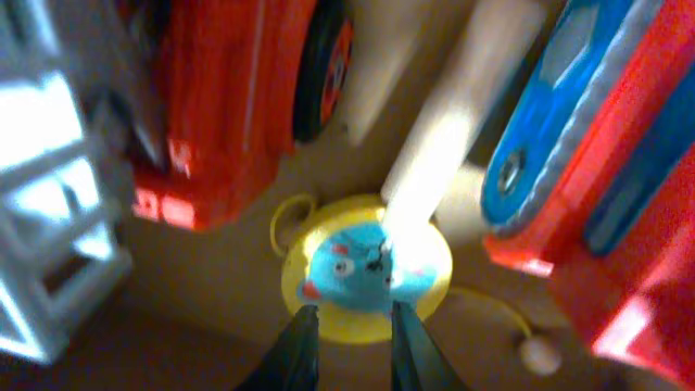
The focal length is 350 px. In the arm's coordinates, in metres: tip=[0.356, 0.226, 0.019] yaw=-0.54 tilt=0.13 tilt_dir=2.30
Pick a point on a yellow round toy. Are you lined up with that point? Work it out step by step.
Yellow round toy: pixel (349, 273)
Where the gripper would land: (347, 301)
Error right in the picture ≈ 0.001 m
Error up in the picture ≈ 0.010 m
Picture right, in the arm's axes = (cos(yaw), sin(yaw)) = (cos(-0.54), sin(-0.54)) = (0.858, -0.514)
Picture up, in the arm's axes = (-sin(yaw), cos(yaw)) = (0.514, 0.858)
Move = error right × picture right + error up × picture up = 0.001 × (0.858, -0.514) + 0.010 × (0.514, 0.858) = (0.006, 0.008) m
New position = tip + move = (0.356, 0.226) + (0.006, 0.008) = (0.362, 0.234) m
Distance to move = √(0.006² + 0.008²) = 0.010 m
Lined up (within 0.02 m)? 0.010 < 0.02, so yes
